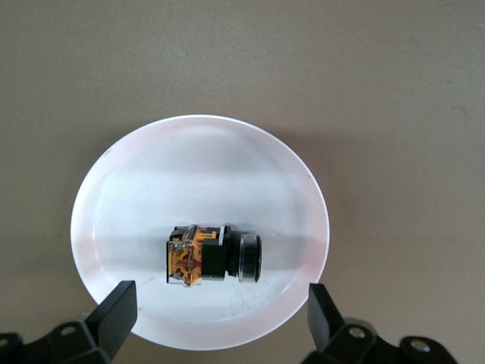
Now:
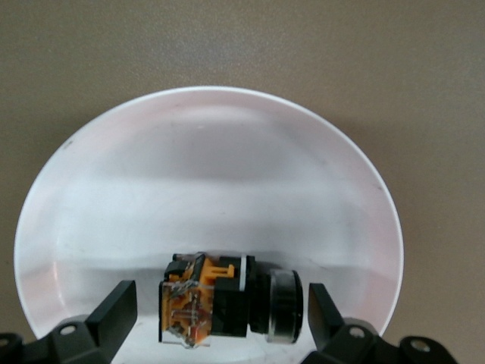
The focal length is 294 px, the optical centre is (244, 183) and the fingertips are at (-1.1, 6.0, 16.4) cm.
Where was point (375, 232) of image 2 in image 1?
[311, 208]
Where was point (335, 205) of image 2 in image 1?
[284, 189]
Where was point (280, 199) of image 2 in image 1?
[246, 186]
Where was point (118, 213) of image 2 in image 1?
[136, 198]
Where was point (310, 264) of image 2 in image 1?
[269, 231]
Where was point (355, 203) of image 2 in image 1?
[298, 188]
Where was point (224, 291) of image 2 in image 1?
[209, 246]
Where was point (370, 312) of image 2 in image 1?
[312, 266]
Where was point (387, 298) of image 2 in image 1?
[321, 256]
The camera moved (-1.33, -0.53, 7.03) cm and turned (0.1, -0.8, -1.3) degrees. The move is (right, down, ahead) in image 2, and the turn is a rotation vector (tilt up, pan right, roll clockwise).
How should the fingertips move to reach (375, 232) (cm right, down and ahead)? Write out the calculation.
In image 1: (311, 208)
Lens distortion: small
With the camera's turn undone = (311, 208) rotated by (-0.1, 0.8, 1.3) degrees = (315, 210)
Disparity in x = 315 - 375 = -60 px
Pixels from centre = 315 - 244 = 71 px
Depth = (focal length · move right - pixels from centre · move ahead) / disparity = (294 · (-1.33) - 71 · 7.03) / (-60) = (-391.02 - 499.13) / (-60) = -890.15 / (-60) = 14.8 cm
Right of the camera = (x - centre x) · depth / focal length = (375 - 244) · 14.8 / 294 = 6.6 cm
Down from the camera = (y - centre y) · depth / focal length = (232 - 183) · 14.8 / 294 = 2.5 cm
From the fingertips = (right, down, depth) - fingertips = (6.6, 2.5, 14.8) - (-1.1, 6.0, 16.4) = (7.7, -3.5, -1.6) cm
Between the fingers? no
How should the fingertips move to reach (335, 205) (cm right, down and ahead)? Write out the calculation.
In image 1: (284, 189)
Lens distortion: small
With the camera's turn undone = (284, 189) rotated by (-0.1, 0.8, 1.3) degrees = (288, 190)
Disparity in x = 288 - 335 = -47 px
Pixels from centre = 288 - 244 = 44 px
Depth = (focal length · move right - pixels from centre · move ahead) / disparity = (294 · (-1.33) - 44 · 7.03) / (-47) = (-391.02 - 309.32) / (-47) = -700.34 / (-47) = 14.9 cm
Right of the camera = (x - centre x) · depth / focal length = (335 - 244) · 14.9 / 294 = 4.6 cm
Down from the camera = (y - centre y) · depth / focal length = (205 - 183) · 14.9 / 294 = 1.1 cm
From the fingertips = (right, down, depth) - fingertips = (4.6, 1.1, 14.9) - (-1.1, 6.0, 16.4) = (5.7, -4.9, -1.5) cm
Between the fingers? no
